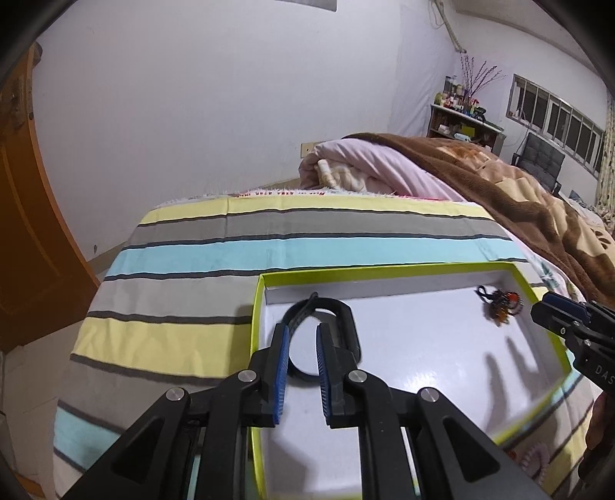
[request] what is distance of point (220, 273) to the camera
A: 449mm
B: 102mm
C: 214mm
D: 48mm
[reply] C
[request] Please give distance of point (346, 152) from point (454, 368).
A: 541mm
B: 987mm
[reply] A
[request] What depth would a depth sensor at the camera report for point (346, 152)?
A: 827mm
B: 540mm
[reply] B
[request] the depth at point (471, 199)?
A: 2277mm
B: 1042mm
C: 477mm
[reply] C
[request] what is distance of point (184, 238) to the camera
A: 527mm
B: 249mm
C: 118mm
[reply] B
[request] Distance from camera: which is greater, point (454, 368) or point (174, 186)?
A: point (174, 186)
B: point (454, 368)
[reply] A
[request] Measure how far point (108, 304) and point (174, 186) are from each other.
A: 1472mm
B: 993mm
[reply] B
